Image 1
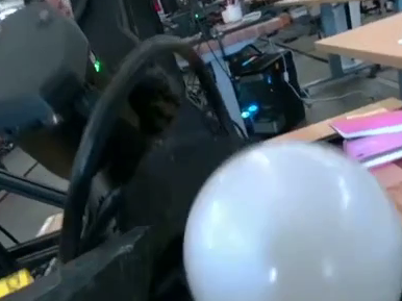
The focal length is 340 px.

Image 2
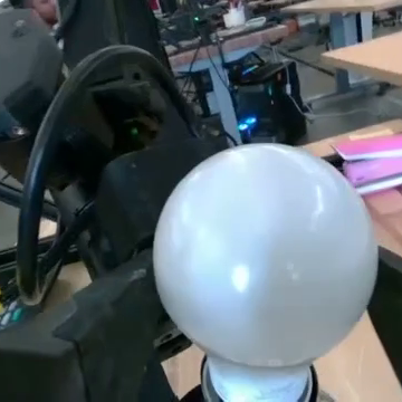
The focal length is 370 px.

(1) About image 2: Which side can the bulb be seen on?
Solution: right
